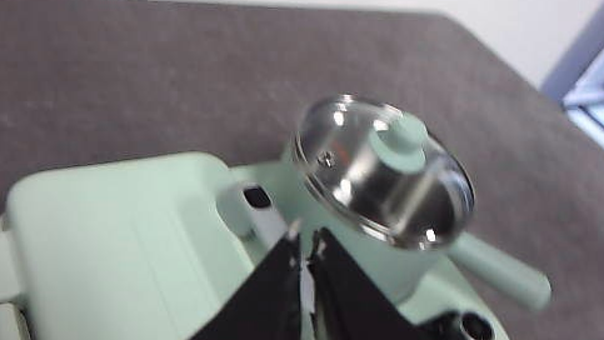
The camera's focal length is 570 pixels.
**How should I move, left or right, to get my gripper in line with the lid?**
right

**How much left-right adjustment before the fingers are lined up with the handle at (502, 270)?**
0.155 metres to the right

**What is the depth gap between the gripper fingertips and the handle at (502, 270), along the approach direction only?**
0.279 metres

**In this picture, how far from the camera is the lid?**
0.444 metres

